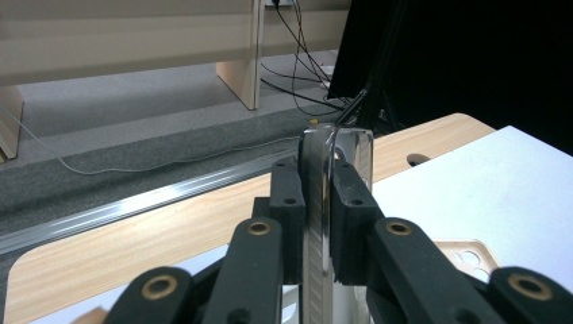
The z-distance from the camera to the case near (318,223) is 9.8 cm.
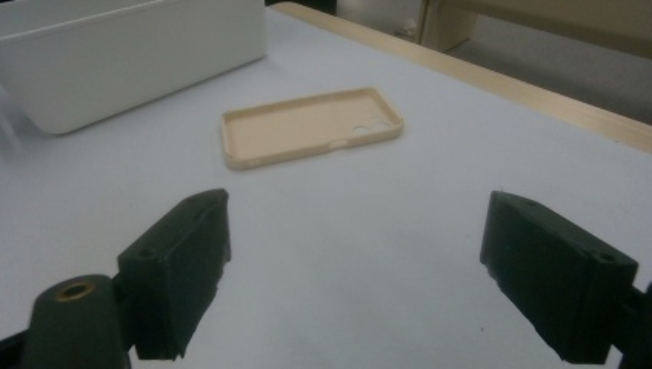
The z-distance from the camera to point (577,57) is 191.1 cm.
